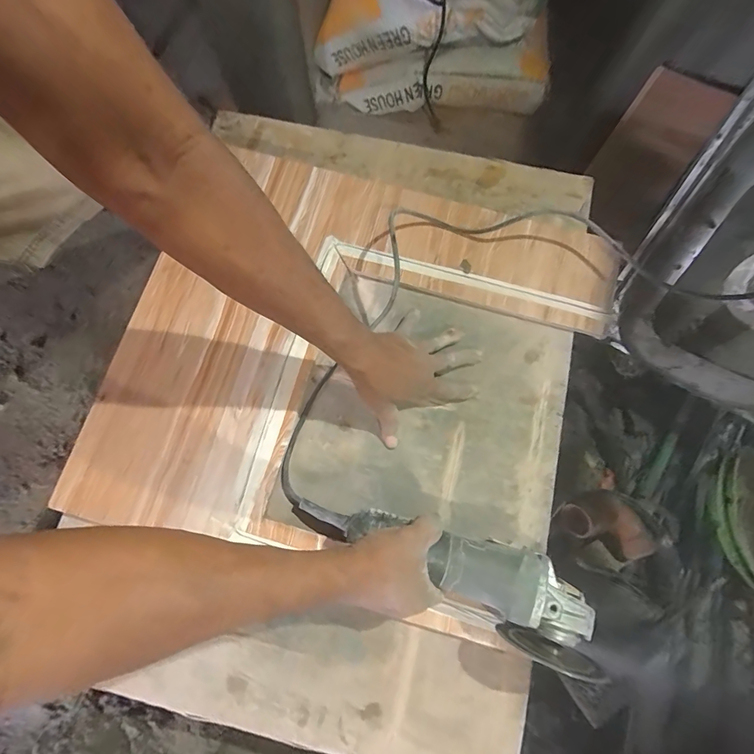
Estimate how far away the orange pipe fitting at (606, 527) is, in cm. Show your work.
Edges: (564, 502), (656, 550)
Real size ≈ 19.7 cm
Size in the image = √((656 - 564)² + (550 - 502)²) = 104 px
Focal length ≈ 400 px
Distance = focal length × real size / size in the image = 400 × 19.7 / 104 = 75.8 cm
